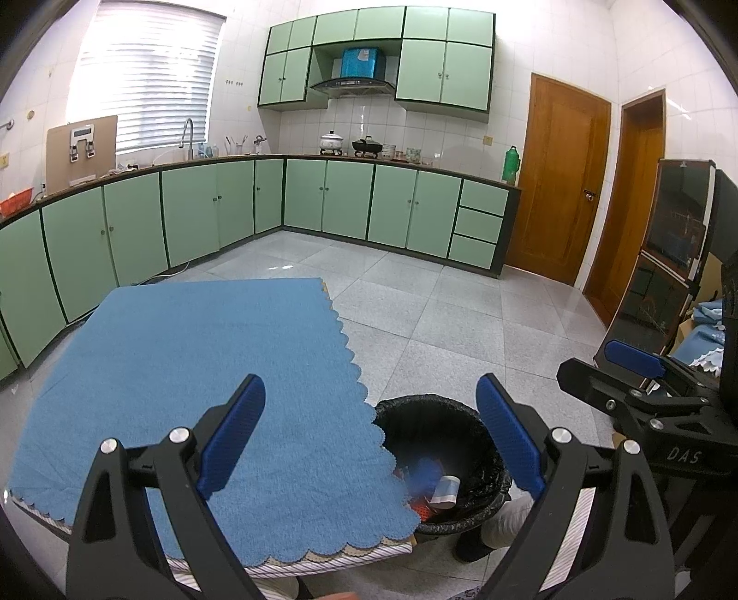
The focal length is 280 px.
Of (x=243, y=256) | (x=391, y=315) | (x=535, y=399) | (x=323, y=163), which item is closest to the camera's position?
(x=535, y=399)

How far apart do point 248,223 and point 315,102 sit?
4.784ft

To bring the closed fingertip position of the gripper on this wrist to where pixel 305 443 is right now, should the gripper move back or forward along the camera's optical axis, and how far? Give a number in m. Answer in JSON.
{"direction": "forward", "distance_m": 0.142}

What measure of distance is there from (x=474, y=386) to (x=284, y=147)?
319.5 centimetres

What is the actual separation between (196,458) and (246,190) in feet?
8.083

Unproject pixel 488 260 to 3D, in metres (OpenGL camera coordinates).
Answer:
(0.944, 0.350, -2.164)

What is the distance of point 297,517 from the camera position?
198 millimetres

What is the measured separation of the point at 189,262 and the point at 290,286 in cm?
181.5

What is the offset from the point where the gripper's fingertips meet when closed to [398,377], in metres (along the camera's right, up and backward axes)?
(0.102, -0.262, -0.980)

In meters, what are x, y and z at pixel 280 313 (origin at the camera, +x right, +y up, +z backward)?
(-0.163, -0.017, -0.485)

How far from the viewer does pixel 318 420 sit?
302 mm

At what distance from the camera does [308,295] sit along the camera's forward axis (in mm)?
547

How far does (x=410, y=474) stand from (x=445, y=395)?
0.468 meters

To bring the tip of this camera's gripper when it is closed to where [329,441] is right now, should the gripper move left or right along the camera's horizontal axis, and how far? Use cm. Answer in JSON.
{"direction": "left", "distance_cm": 4.7}

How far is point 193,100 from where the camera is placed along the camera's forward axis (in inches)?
63.56

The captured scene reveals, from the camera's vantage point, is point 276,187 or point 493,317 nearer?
point 493,317

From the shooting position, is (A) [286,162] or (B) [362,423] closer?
(B) [362,423]

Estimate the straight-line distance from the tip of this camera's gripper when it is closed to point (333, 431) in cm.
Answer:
19.8

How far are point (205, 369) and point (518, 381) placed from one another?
122.1cm

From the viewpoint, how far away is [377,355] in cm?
121.8

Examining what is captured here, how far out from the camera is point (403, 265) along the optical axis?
2211 mm

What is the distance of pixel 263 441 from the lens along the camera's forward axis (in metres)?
0.266

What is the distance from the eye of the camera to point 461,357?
126.4cm

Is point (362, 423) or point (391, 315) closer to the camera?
point (362, 423)

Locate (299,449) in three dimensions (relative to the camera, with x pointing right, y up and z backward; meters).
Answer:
(-0.078, -0.154, -0.265)

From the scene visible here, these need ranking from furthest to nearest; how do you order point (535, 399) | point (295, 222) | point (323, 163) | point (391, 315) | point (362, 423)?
point (295, 222) → point (323, 163) → point (391, 315) → point (535, 399) → point (362, 423)

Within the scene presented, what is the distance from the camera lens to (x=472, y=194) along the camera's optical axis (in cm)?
199.5
